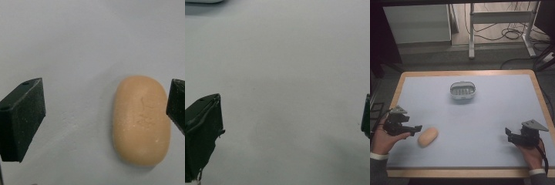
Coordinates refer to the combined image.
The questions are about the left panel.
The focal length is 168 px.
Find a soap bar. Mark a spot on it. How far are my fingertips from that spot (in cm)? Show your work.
Where the fingertips would meet: at (103, 85), depth ≈ 10.8 cm
Soap bar: at (141, 119), depth ≈ 15.9 cm
Forward = object depth - fingertip depth = 15.9 - 10.8 = 5.1 cm
Right of the fingertips ≈ 3.9 cm
Down from the fingertips ≈ 3.0 cm
Distance = √(forward² + right² + down²) = √(5.1² + 3.9² + 3.0²) = 7.1 cm
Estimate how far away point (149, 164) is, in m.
0.15
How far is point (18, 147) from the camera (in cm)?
7.4
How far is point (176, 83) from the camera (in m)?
0.10
